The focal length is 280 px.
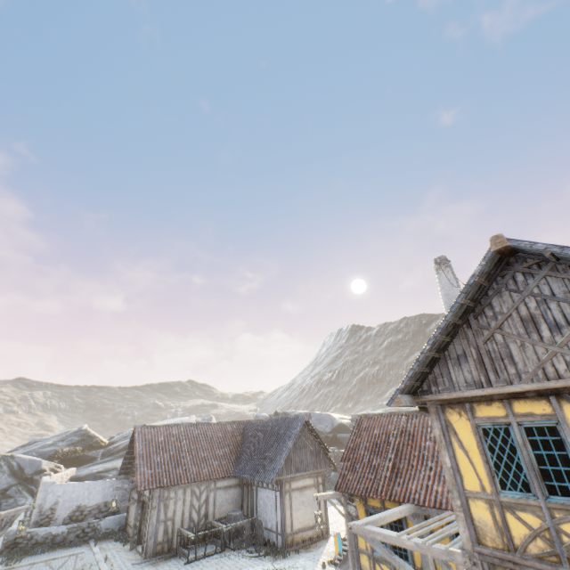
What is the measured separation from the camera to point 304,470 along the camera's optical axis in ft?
52.8

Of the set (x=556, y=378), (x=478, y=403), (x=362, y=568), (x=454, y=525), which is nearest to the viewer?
(x=556, y=378)

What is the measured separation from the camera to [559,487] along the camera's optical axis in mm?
5207

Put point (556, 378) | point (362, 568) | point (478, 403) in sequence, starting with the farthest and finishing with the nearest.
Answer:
point (362, 568) → point (478, 403) → point (556, 378)

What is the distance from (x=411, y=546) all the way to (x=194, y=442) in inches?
600

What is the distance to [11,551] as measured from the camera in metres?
15.5

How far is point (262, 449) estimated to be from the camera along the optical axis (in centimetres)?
1748

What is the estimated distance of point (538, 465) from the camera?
18.0 feet

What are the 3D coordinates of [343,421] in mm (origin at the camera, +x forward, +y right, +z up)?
(34781, 7119, -16684)

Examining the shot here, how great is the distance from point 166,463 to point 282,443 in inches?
269

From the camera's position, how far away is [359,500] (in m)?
11.6

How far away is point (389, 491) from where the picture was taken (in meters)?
10.5

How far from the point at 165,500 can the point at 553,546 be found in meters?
16.4

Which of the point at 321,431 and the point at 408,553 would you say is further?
the point at 321,431

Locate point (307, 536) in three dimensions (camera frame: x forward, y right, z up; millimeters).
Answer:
(14758, 1176, -13028)

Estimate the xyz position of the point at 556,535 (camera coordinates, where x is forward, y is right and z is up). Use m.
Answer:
(5.09, 4.84, -4.48)

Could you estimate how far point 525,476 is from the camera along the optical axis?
5.61 metres

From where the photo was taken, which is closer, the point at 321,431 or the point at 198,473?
the point at 198,473

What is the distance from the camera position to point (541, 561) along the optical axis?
16.9 feet

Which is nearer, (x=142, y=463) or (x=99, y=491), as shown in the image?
(x=142, y=463)

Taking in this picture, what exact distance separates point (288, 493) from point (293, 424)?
11.1 ft

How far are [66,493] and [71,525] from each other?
5.73ft

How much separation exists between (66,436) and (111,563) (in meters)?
23.0
